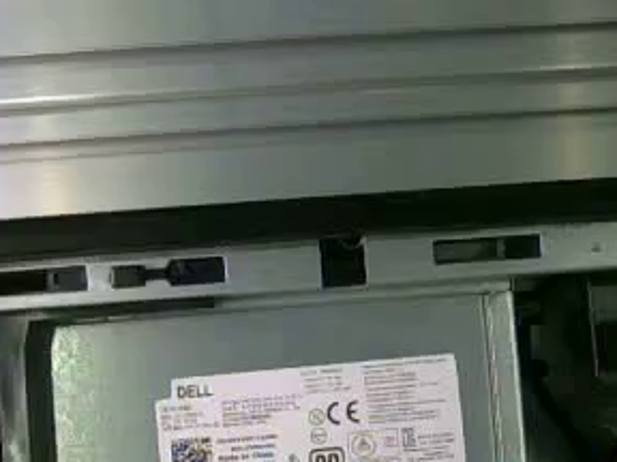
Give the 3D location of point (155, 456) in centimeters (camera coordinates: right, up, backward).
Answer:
(-3.9, -5.7, -20.7)

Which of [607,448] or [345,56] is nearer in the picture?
[607,448]

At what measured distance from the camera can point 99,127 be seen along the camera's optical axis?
1.269 feet

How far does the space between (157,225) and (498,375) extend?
0.308 feet

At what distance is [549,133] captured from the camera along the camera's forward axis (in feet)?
1.305

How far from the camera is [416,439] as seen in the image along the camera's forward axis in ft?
0.695

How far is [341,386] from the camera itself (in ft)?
0.699

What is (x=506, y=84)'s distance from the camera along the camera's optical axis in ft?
1.315

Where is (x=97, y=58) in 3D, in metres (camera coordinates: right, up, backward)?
(-0.095, 0.077, -0.393)

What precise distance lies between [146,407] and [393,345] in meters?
0.065

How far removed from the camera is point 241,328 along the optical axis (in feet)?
0.702

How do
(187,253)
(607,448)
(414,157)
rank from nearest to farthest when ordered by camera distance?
(187,253) → (607,448) → (414,157)

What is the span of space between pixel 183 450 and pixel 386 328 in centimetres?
6.0

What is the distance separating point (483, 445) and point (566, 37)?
25.2 cm

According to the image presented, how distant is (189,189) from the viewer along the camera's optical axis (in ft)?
1.259

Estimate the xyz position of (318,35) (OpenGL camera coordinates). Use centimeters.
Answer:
(0.4, 8.7, -40.0)

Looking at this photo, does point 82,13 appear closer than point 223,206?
No

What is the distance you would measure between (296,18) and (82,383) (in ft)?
0.786

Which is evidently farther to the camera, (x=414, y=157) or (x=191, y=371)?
(x=414, y=157)

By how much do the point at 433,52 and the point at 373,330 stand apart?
217 millimetres

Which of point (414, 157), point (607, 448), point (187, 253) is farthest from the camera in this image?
point (414, 157)

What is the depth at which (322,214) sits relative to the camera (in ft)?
0.690

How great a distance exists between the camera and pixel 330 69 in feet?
1.304
